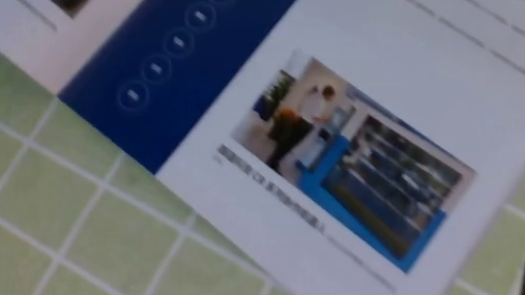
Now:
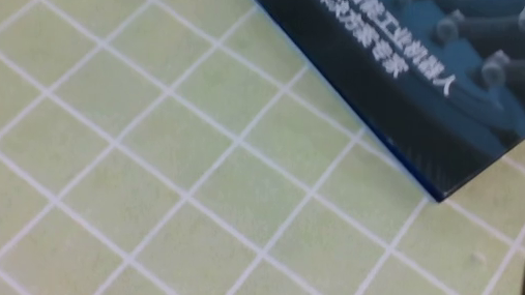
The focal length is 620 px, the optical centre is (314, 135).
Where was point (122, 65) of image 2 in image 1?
[4, 237]
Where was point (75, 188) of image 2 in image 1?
out of view
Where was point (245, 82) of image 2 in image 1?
[140, 231]
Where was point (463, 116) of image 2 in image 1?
[395, 228]
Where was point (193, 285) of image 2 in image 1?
out of view
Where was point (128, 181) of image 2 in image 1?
out of view
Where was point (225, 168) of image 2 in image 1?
out of view
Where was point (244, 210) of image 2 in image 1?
out of view
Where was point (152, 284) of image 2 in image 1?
out of view
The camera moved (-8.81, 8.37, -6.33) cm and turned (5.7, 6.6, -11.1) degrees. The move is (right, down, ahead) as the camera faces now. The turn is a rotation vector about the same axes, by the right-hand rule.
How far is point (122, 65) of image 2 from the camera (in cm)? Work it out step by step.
Same point in image 1: (4, 237)
Lens distortion: small
Without the rotation = (4, 237) rotated by (-5.7, -6.6, 11.1) degrees = (-119, 236)
Shift in x = -119 − 122 = -241 px
Pixels from centre = -119 − 314 = -433 px
Depth = (focal length × move right − pixels from centre × move ahead) ÷ shift = (620 × (-8.81) − (-433) × (-6.33)) ÷ (-241) = (-5462.2 − 2740.89) ÷ (-241) = -8203.09 ÷ (-241) = 34.0 cm
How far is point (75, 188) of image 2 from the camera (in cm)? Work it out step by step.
Same point in image 1: out of view, so can't triangulate
Depth by eye ≈ 31.2 cm
